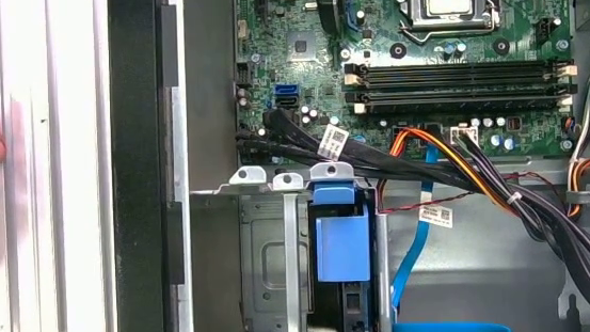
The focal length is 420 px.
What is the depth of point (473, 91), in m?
0.299
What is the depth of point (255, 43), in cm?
31.5
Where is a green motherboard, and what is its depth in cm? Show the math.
Pixel: (287, 48)
Edges: (238, 43), (570, 43)
Span in the image = 570 - 238 = 332 px
True span ≈ 24.3 cm
Depth = focal length × true span / span in the image = 420 × 24.3 / 332 = 30.7 cm
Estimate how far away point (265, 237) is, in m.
0.326
